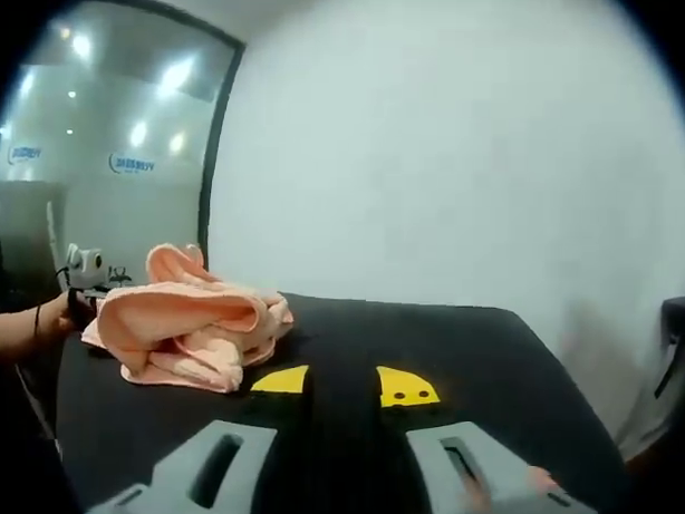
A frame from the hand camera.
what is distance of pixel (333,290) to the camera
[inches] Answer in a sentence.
The distance between the lens and pixel (333,290) is 27.6 in.
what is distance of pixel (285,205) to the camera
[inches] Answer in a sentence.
The distance between the lens and pixel (285,205) is 30.8 in.
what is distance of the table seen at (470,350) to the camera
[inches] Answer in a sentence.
The distance between the lens and the table seen at (470,350) is 10.3 in.
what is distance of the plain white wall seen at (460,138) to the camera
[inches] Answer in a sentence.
The distance between the lens and the plain white wall seen at (460,138) is 19.0 in.
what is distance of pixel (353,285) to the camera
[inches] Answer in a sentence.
The distance between the lens and pixel (353,285) is 26.3 in.
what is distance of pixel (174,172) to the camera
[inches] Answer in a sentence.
The distance between the lens and pixel (174,172) is 34.3 in.
